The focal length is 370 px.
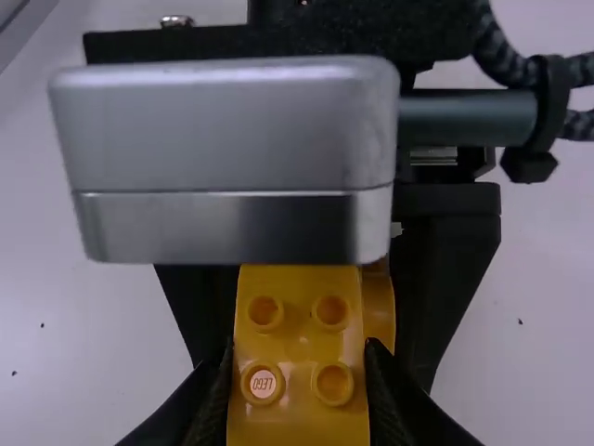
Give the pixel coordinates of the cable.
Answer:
(501, 45)

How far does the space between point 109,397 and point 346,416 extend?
11.0 centimetres

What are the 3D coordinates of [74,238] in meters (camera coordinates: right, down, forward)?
(-0.114, 0.006, 0.184)

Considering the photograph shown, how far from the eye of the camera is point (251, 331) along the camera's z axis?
89 millimetres

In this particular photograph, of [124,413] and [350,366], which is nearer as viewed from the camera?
[350,366]

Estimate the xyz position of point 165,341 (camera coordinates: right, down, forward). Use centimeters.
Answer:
(-5.6, 4.8, 15.3)

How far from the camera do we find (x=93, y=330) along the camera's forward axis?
0.519ft

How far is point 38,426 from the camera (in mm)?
139

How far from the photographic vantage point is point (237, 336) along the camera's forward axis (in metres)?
0.09

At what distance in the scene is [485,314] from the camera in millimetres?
150

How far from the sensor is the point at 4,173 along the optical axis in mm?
212

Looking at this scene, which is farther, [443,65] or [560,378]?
[443,65]

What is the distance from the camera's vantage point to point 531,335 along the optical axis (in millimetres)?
144

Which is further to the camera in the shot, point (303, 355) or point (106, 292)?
point (106, 292)

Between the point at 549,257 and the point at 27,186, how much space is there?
0.27 meters

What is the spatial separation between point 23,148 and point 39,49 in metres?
0.11

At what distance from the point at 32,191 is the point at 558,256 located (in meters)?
0.27

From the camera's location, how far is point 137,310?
16.1cm
